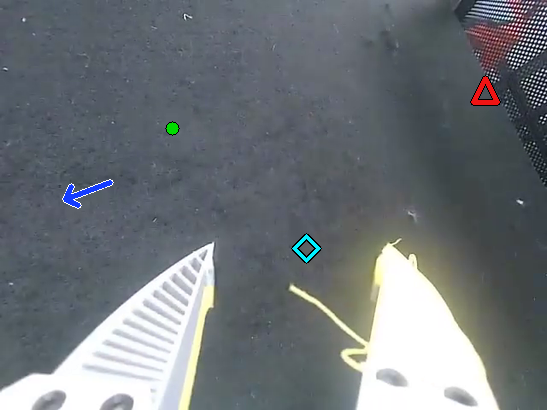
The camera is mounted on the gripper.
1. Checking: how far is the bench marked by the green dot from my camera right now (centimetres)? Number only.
24.4
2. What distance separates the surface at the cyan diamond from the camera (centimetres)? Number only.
25.1
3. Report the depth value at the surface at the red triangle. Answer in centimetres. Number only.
40.3
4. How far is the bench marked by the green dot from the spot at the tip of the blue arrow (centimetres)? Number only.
7.5
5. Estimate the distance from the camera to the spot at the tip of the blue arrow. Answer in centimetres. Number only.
20.5
